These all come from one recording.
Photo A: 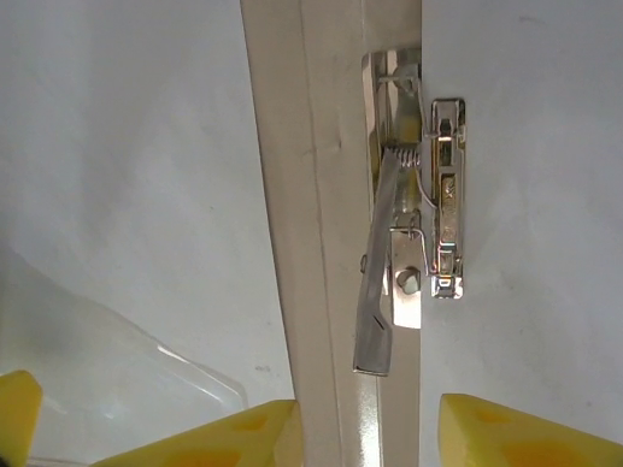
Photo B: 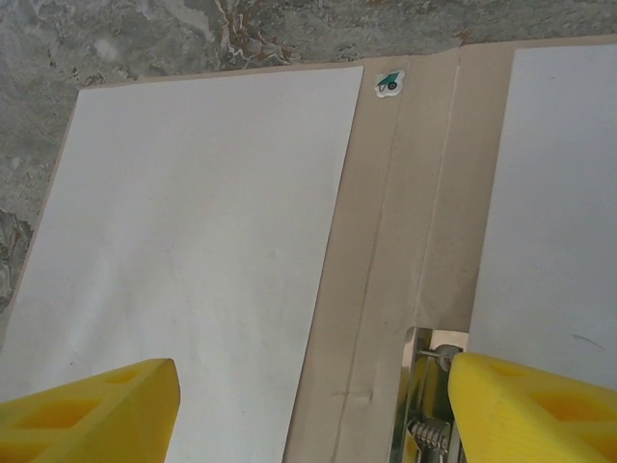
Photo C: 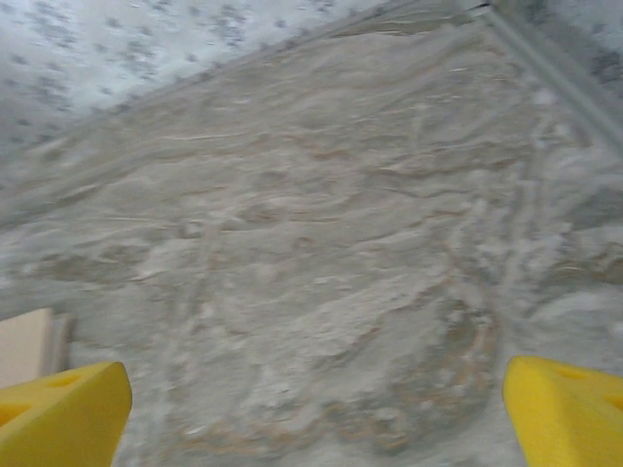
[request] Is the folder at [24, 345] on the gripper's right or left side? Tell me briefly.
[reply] Left, I think.
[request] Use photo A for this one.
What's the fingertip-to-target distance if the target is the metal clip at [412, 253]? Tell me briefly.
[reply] The gap is 8.6 centimeters.
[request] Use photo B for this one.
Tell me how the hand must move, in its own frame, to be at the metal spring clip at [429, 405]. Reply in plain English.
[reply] 3.8 centimeters right, 3.2 centimeters down and 1.7 centimeters forward to reach the metal spring clip at [429, 405].
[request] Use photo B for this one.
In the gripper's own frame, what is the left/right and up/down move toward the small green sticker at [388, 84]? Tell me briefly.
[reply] 3.2 centimeters right and 6.1 centimeters up should do it.
